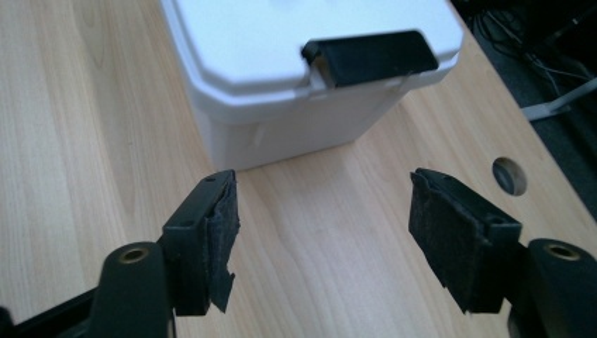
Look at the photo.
The distance from the camera to the surface at (306, 231) is 27.4 cm.
The camera is separated from the surface at (28, 220) by 22.2 cm.
Taking depth into account, the surface at (340, 192) and the surface at (306, 231) are 5.3 cm apart.
From where the picture was taken, the surface at (340, 192) is about 29.7 cm away.
